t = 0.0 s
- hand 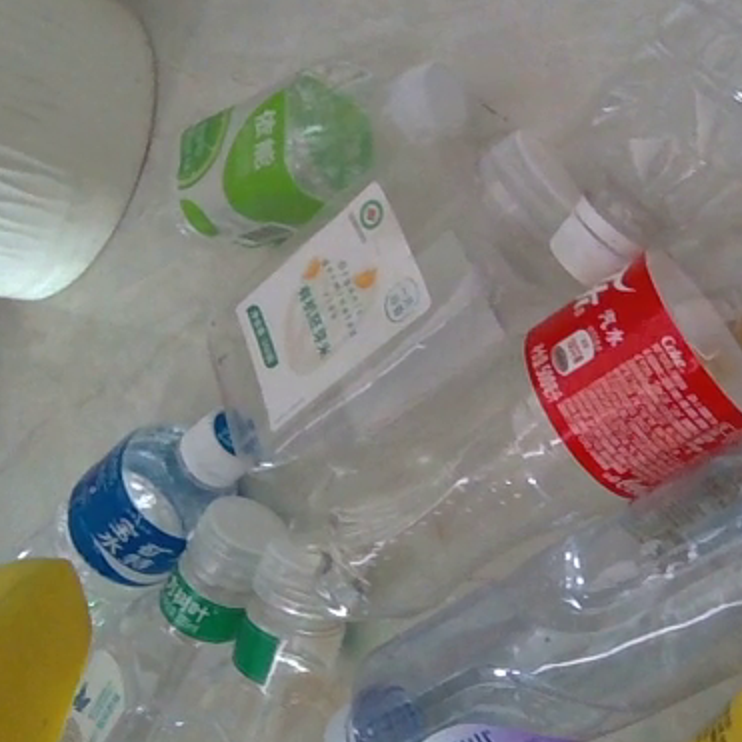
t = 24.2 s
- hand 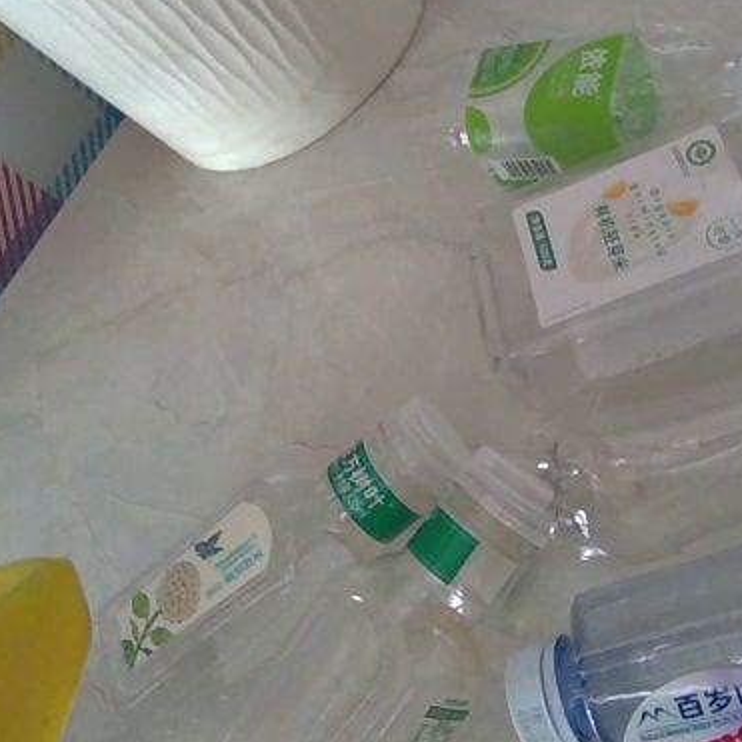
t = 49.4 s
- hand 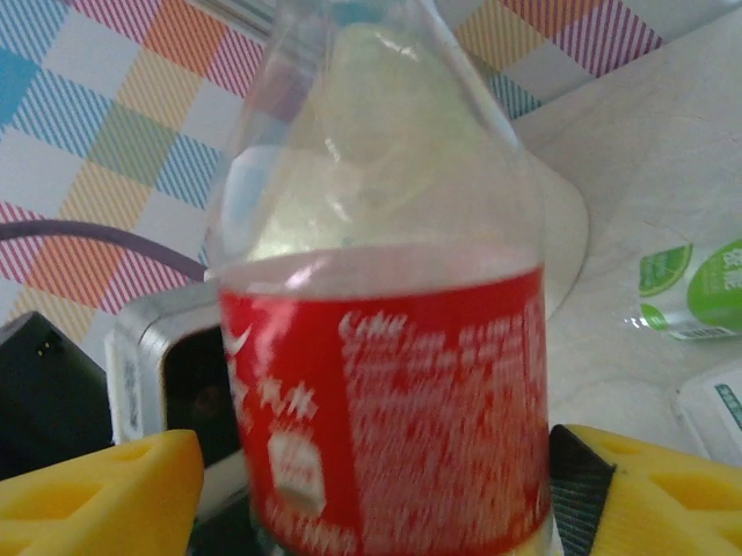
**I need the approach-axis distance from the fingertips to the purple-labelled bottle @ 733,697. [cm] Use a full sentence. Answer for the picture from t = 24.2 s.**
Along the tool axis, the purple-labelled bottle @ 733,697 sits beyond the tool tip by 7.3 cm.

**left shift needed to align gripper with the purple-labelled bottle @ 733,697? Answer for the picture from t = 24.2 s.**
No

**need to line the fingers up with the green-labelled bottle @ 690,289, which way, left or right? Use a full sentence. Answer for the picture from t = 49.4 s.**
To grasp the green-labelled bottle @ 690,289, the jaws have to slide right.

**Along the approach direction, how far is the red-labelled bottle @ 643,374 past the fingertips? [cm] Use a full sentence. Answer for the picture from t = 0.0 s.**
Depth-wise, along the approach, the red-labelled bottle @ 643,374 lies in front of the fingers by 11.3 cm.

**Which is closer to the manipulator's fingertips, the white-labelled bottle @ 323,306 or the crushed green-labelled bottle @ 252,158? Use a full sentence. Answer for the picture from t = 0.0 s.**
Between the crushed green-labelled bottle @ 252,158 and the white-labelled bottle @ 323,306, the end-of-arm tool is nearest to the white-labelled bottle.

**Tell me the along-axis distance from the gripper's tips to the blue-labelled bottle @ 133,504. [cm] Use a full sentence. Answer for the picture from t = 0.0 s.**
The approach-axis offset between the TCP and the blue-labelled bottle @ 133,504 is 19.3 cm.

